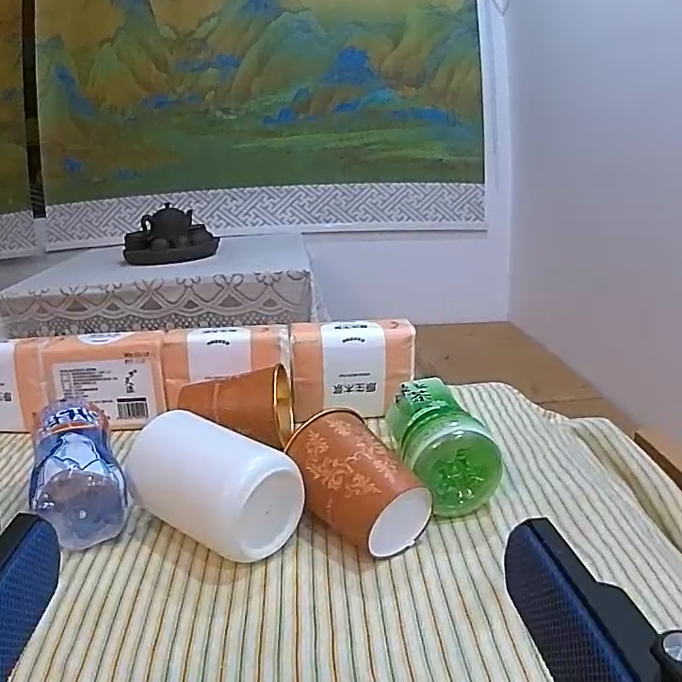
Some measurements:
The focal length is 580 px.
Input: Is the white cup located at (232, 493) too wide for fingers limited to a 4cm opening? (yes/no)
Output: yes
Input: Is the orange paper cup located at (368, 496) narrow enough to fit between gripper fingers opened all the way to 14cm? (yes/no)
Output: yes
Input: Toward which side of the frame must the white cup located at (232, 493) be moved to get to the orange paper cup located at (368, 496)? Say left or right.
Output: right
